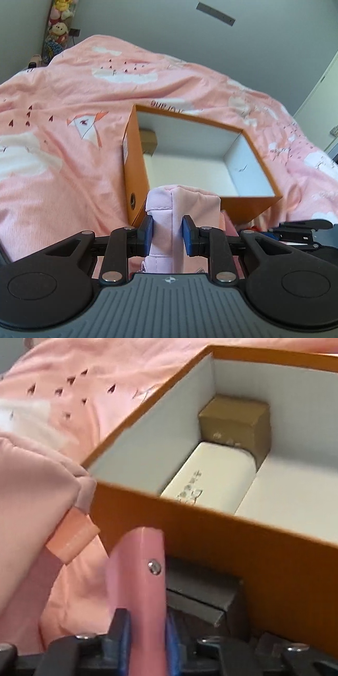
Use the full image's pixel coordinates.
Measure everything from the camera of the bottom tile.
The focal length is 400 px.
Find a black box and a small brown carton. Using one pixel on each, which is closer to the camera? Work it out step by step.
Black box: at (203, 592), depth ~ 22.9 cm
Small brown carton: at (236, 423), depth ~ 36.2 cm
Compare the depths: 22.9 < 36.2
Closer to the camera: black box
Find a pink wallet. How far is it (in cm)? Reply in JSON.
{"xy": [138, 582], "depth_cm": 13.7}
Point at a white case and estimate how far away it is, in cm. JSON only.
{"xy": [210, 481], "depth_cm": 35.3}
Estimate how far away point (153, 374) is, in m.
0.518
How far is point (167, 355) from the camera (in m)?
0.540
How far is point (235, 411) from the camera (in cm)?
37.2
